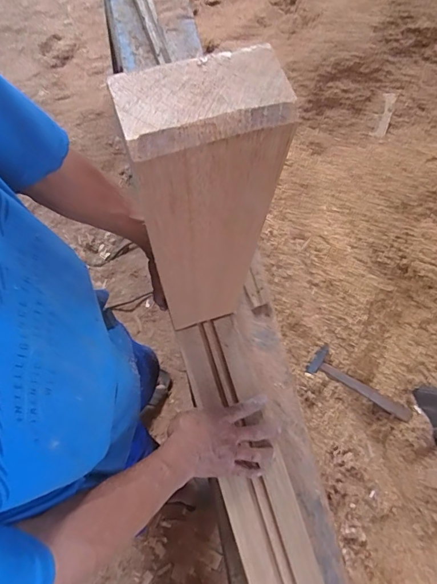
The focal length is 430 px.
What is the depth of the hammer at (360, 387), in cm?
103.2
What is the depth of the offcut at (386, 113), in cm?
110.3
